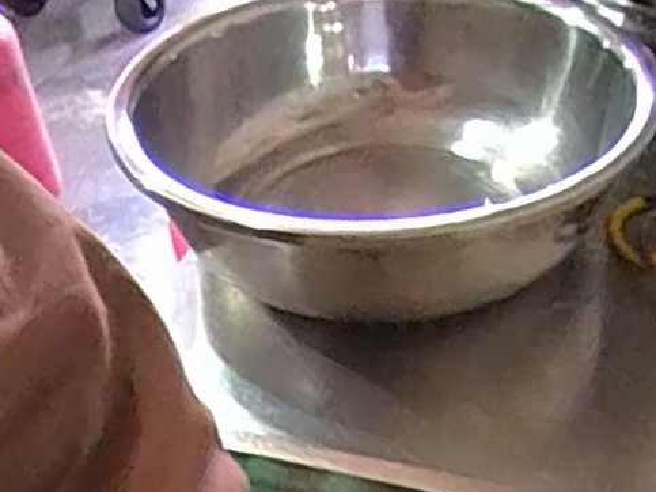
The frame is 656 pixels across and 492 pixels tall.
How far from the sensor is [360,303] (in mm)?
655

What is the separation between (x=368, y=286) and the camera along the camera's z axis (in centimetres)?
64.4

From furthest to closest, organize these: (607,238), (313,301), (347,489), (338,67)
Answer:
(338,67) → (607,238) → (313,301) → (347,489)

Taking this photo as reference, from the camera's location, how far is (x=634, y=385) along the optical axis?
0.618 m

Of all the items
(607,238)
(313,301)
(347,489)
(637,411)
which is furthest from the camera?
(607,238)

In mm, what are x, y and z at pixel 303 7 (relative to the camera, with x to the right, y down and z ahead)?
(-21, -201, 792)

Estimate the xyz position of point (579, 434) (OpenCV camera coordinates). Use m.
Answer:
(0.159, 0.119, 0.587)

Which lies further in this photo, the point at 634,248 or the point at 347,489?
the point at 634,248

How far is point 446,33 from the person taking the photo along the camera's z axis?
84.4cm

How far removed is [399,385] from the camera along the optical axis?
24.83 inches

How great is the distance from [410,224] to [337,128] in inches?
12.98

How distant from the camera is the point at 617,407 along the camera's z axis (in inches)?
23.70

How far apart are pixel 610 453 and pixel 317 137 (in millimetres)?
417

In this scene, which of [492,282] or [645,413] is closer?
[645,413]

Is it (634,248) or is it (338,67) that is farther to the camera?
(338,67)

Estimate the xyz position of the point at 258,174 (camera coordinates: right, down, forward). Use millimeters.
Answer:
(-65, -67, 875)

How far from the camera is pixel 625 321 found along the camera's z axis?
0.656 meters

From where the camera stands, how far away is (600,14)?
816 mm

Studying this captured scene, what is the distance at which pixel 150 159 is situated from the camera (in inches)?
25.35

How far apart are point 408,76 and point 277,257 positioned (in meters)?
0.281

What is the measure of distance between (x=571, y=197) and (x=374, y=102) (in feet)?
1.082

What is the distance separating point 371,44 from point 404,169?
0.118 meters

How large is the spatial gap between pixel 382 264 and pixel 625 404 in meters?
0.182
